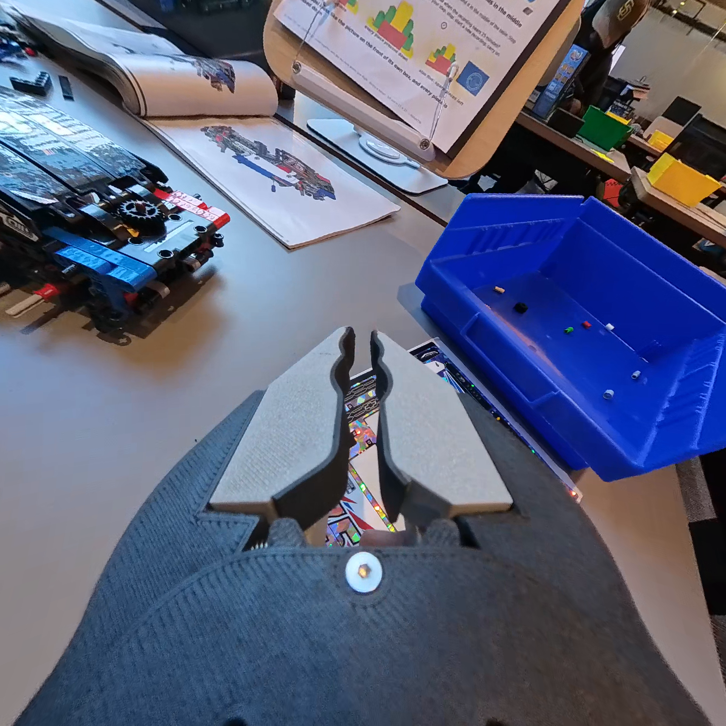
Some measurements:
distance between the shiny sticker sheet @ (x=363, y=396) and the blue bin @ (x=570, y=334):
29.3 cm
depth separation the shiny sticker sheet @ (x=363, y=396) to the blue bin @ (x=570, y=334):
15.0 cm
depth reading for the poster board @ (x=412, y=59):
36.9 cm
point-to-point distance the point at (x=655, y=75)–the poster board @ (x=412, y=59):
623.8 cm
